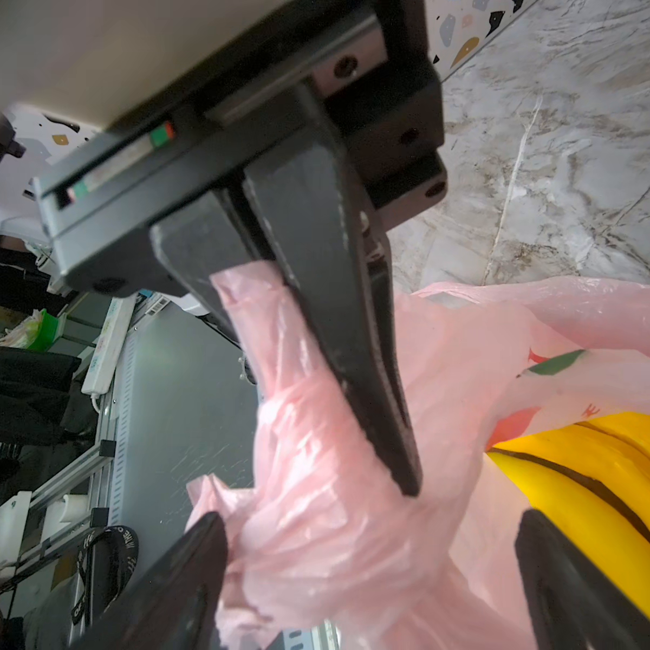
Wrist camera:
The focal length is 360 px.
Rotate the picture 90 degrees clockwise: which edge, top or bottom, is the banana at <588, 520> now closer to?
Bottom.
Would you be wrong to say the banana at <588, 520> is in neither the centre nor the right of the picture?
Yes.
